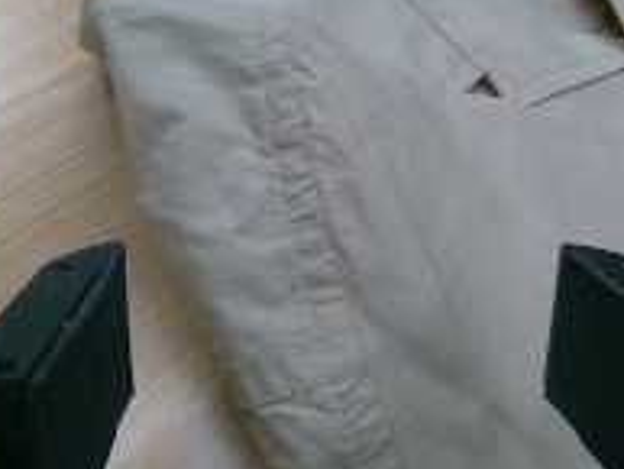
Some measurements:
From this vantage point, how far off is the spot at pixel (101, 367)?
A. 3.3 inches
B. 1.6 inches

A

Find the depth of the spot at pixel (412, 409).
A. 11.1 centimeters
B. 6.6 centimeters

A

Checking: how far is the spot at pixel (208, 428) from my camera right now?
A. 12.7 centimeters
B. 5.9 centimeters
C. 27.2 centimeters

A

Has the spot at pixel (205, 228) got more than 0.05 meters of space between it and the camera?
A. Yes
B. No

A

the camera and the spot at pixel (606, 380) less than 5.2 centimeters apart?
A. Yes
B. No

B

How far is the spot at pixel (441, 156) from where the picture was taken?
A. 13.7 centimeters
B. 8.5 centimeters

A

